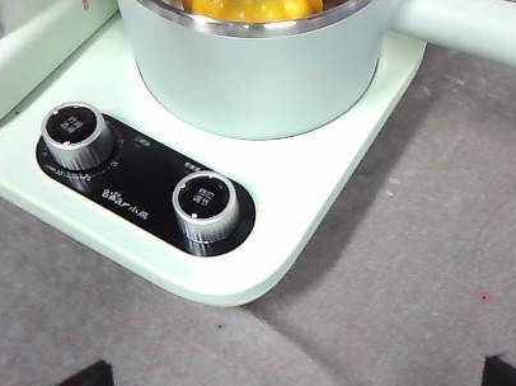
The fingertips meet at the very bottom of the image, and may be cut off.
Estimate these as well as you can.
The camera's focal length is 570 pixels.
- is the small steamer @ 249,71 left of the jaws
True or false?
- True.
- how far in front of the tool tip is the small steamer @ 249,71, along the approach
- About 19.4 centimetres.
